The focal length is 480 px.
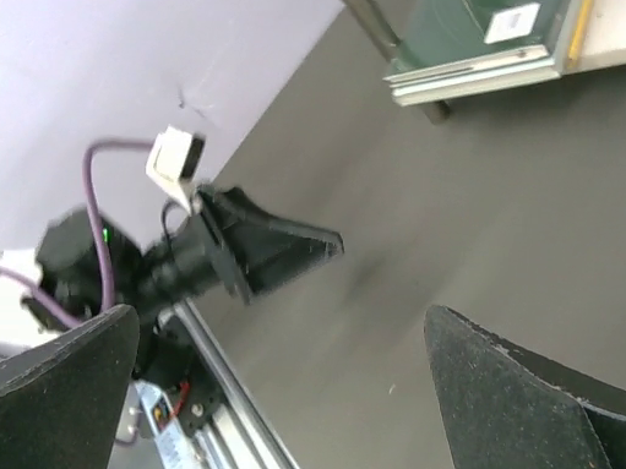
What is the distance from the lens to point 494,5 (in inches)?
16.54

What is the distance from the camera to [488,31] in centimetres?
40.8

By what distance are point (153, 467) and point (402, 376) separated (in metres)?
0.359

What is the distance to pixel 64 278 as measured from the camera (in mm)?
376

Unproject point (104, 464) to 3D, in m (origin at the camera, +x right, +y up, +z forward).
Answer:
(-0.054, -0.060, 0.119)

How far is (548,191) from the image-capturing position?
0.431 meters

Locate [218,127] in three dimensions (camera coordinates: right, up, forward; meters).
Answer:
(-0.170, 0.191, 0.860)

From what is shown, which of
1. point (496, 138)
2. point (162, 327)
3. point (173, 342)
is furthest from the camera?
point (162, 327)

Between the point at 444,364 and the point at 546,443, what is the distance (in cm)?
5.1

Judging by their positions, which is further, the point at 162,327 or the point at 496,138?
the point at 162,327

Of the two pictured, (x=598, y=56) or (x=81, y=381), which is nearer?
(x=81, y=381)

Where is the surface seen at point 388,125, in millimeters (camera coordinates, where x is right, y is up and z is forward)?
(96, 138, 619)

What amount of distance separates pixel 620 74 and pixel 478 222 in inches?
7.08

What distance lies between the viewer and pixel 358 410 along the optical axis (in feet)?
1.451

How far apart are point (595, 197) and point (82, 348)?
0.414 metres

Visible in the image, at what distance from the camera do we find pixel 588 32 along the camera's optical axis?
0.408 m

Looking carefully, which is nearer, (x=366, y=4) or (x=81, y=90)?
(x=366, y=4)

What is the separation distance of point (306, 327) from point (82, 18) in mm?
558

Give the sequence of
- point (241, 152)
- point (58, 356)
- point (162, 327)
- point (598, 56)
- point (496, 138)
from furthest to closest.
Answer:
point (241, 152)
point (162, 327)
point (496, 138)
point (598, 56)
point (58, 356)

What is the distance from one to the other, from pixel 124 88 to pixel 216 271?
1.681ft

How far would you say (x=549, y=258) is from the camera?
1.312ft

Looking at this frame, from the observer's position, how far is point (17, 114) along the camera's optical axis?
0.693 m

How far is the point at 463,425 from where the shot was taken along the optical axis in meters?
0.117
